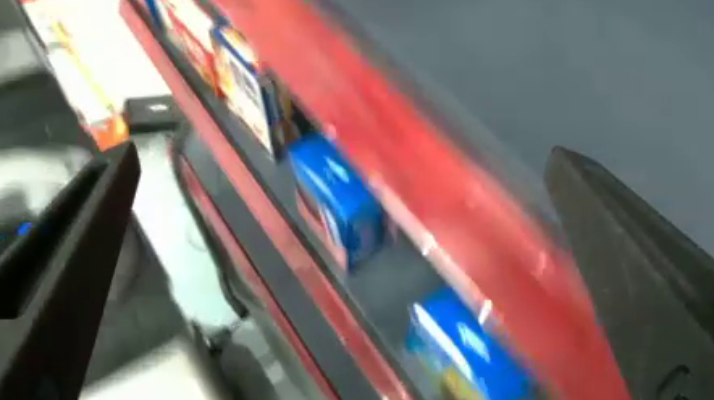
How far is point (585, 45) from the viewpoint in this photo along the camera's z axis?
216 mm

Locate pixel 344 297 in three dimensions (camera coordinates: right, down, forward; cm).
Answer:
(-1.4, 10.2, 55.8)

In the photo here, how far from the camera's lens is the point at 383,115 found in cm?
21.8

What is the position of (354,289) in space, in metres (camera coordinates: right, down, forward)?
(-0.004, 0.093, 0.558)

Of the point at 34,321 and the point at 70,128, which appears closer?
the point at 34,321

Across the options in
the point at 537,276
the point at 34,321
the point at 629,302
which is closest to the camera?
the point at 34,321

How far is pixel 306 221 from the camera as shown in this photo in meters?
0.59

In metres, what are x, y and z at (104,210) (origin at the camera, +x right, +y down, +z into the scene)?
(-0.048, 0.002, 0.096)

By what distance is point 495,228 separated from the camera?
0.19m

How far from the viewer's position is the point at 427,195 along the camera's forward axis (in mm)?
213

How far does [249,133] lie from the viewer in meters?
0.65

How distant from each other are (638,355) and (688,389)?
1.2 cm

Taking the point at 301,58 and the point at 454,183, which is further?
the point at 301,58

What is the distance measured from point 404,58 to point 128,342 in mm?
220

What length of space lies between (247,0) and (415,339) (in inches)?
12.63

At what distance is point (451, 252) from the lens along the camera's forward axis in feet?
0.70

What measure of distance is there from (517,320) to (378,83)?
10.5cm

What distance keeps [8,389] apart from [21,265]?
0.02 meters

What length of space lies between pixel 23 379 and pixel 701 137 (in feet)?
0.70

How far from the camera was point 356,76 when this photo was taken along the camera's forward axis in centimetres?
22.2

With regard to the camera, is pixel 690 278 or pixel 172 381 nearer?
pixel 690 278

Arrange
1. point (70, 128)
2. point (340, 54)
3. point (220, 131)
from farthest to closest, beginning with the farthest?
point (220, 131) → point (70, 128) → point (340, 54)

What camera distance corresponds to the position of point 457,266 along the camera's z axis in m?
0.21
